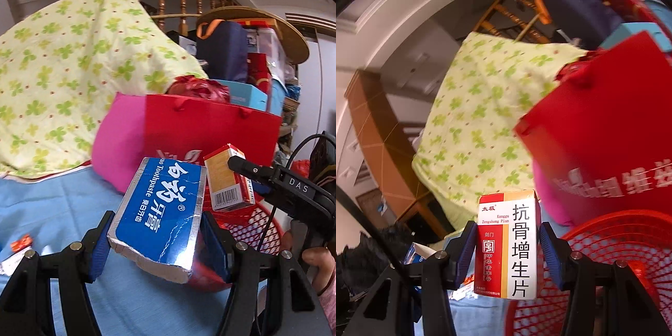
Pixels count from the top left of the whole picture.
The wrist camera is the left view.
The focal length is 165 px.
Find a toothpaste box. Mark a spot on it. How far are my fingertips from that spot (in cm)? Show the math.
Where the fingertips would meet: at (156, 213), depth ≈ 13.1 cm
Toothpaste box: at (160, 210), depth ≈ 10.8 cm
Forward = object depth - fingertip depth = 10.8 - 13.1 = -2.3 cm
Right of the fingertips ≈ 0.3 cm
Down from the fingertips ≈ -0.9 cm
Total distance = √(forward² + right² + down²) = √((-2.3)² + 0.3² + (-0.9)²) = 2.5 cm
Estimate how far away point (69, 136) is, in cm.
83.0
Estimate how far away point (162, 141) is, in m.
0.393
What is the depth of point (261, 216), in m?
0.308
